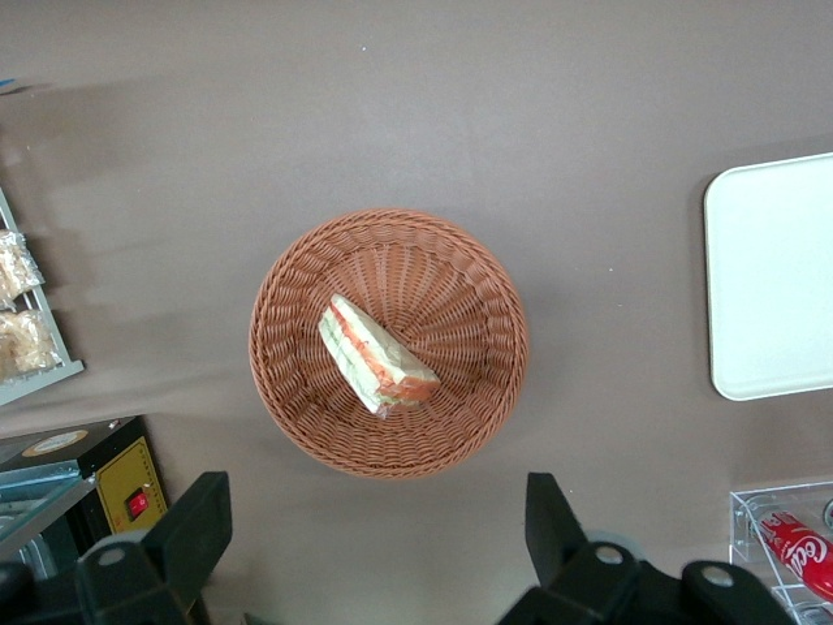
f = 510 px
**In the picture, do the jaws of the gripper sit to the left or to the right of the sandwich? Format: JSON**
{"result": "right"}

**If the gripper's fingertips can travel only 7.6 in, is the basket @ (391, 448) out of reach? Format: JSON**
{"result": true}

**Picture-wise, does getting the basket @ (391, 448) to the sandwich require moving it down or up? Format: JSON**
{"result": "up"}

